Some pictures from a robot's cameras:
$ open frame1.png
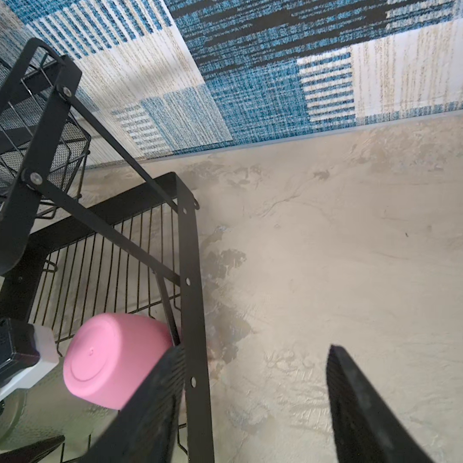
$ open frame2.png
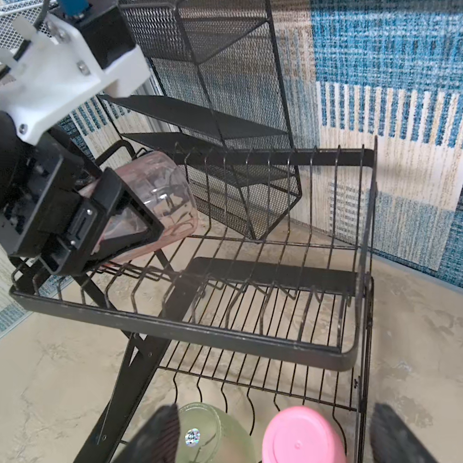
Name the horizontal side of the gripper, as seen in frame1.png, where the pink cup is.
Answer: left
